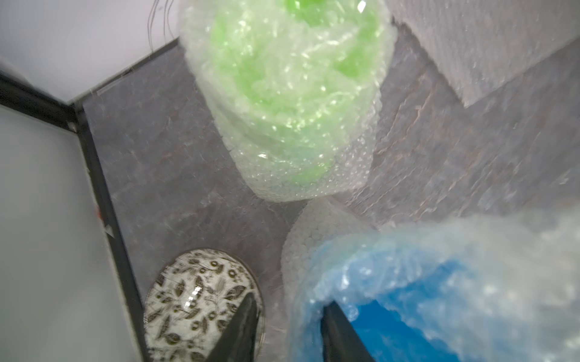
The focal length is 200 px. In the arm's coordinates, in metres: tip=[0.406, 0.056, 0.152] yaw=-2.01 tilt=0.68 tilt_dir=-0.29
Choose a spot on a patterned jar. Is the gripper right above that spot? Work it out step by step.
Patterned jar: at (201, 298)
Going straight down, the gripper lands at: (303, 254)
Gap right in the picture ≈ -0.100 m
Gap up in the picture ≈ -0.035 m
Picture right, in the arm's axes = (cos(yaw), sin(yaw)) = (cos(-2.01), sin(-2.01)) = (-0.425, -0.905)
Picture up, in the arm's axes = (-sin(yaw), cos(yaw)) = (0.905, -0.425)
Move = gap right × picture right + gap up × picture up = -0.100 × (-0.425, -0.905) + (-0.035) × (0.905, -0.425) = (0.011, 0.105) m
New position = tip + move = (0.406, 0.056) + (0.011, 0.105) = (0.417, 0.161) m
Distance to move = √(0.011² + 0.105²) = 0.106 m
Lined up (within 0.02 m)? 0.106 ≥ 0.02, so no
